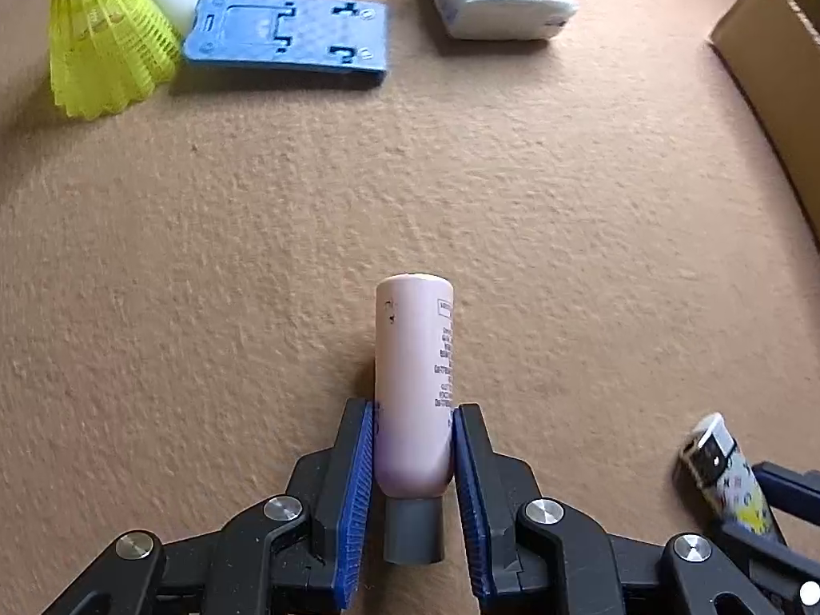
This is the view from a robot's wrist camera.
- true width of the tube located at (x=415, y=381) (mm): 19
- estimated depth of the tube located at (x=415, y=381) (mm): 117
